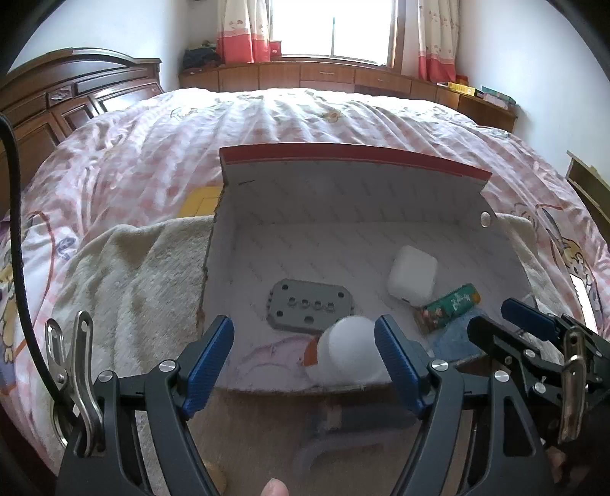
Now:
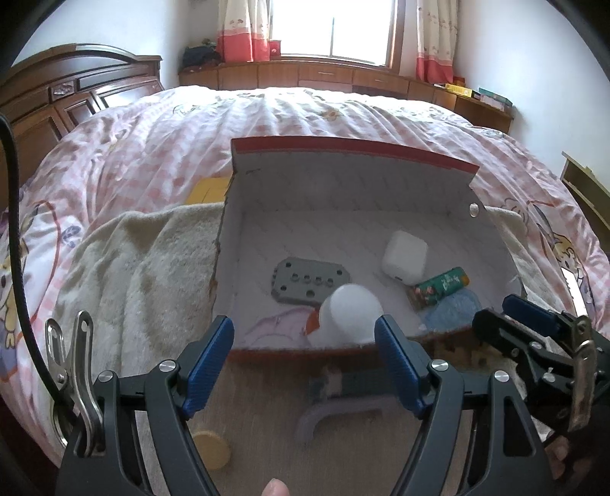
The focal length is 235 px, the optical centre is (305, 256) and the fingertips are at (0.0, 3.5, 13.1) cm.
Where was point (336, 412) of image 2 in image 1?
[335, 447]
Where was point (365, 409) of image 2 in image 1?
[366, 444]
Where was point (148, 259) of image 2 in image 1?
[139, 277]
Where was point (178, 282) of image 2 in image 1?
[169, 304]
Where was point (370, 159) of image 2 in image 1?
[376, 166]
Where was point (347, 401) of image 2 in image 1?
[347, 436]
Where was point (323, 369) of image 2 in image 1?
[321, 405]
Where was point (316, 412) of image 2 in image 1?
[314, 447]
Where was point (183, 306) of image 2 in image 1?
[174, 331]
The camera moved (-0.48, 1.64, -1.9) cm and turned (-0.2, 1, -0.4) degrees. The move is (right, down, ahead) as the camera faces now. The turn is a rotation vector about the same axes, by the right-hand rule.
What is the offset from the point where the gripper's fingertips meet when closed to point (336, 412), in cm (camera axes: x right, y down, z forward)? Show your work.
Match in image 1: (335, 447)
Lens distortion: too large to triangulate
Estimated depth: about 13.0 cm
Right of the camera: about 2.1 cm
Down from the camera: about 10.3 cm
Offset = (right, down, depth) - fingertips = (2.1, 10.3, 13.0) - (0.0, 3.5, 13.1) = (2.1, 6.8, -0.1) cm
Is that point where the fingertips would close? no
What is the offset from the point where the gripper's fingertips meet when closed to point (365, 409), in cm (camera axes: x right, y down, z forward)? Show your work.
Match in image 1: (366, 444)
Lens distortion: too large to triangulate
Estimated depth: about 13.1 cm
Right of the camera: about 4.1 cm
Down from the camera: about 10.4 cm
Offset = (right, down, depth) - fingertips = (4.1, 10.4, 13.1) - (0.0, 3.5, 13.1) = (4.1, 6.9, 0.0) cm
Is that point where the fingertips would close? no
